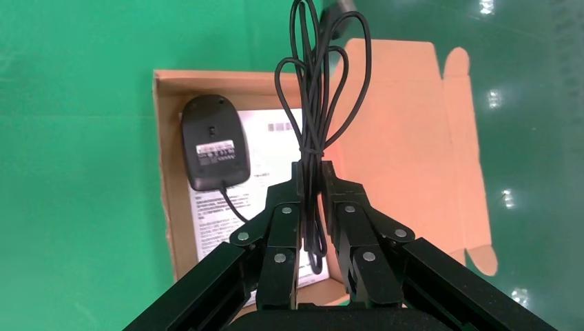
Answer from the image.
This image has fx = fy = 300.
extra depth of the spot at 102,74 over the spot at 288,232 - 178 mm
further back: the spot at 25,124 or the spot at 253,39 - The spot at 253,39
the spot at 153,236 depth value - 287 mm
measured depth of the spot at 185,102 - 301 mm
